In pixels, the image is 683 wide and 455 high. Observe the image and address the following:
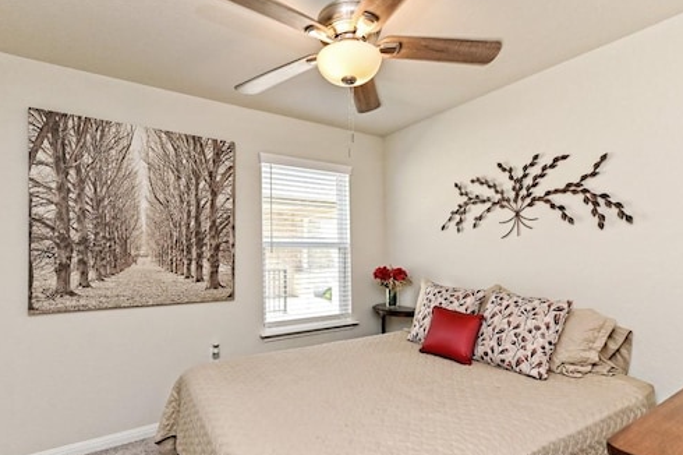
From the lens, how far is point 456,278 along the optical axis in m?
3.18

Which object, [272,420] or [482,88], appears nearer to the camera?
[272,420]

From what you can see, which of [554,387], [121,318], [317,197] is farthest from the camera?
[317,197]

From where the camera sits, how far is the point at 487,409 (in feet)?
5.13

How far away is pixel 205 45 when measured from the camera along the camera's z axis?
2231 mm

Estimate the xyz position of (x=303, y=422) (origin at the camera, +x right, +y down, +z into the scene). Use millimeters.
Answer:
(-153, 770, 1440)

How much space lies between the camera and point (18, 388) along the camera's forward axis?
220cm

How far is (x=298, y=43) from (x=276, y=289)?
1.94 metres

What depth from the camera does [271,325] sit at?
3.19m

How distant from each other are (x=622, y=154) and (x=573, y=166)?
26cm

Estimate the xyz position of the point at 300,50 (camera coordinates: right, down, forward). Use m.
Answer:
(-0.25, -1.04, 2.30)

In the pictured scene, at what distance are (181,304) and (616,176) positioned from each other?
299 cm

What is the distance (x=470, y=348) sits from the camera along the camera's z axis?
225cm

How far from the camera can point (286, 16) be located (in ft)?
4.89

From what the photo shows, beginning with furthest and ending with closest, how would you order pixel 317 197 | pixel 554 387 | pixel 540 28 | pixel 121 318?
pixel 317 197, pixel 121 318, pixel 540 28, pixel 554 387

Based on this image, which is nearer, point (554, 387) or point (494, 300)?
point (554, 387)

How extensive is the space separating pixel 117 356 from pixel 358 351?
1670mm

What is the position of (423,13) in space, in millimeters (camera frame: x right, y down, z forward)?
(408, -1073, 1981)

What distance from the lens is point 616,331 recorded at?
2175 mm

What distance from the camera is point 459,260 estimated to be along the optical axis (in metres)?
3.16

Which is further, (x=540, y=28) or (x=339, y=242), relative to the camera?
(x=339, y=242)

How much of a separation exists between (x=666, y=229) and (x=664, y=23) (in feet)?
3.63

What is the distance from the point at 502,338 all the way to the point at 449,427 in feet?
3.20
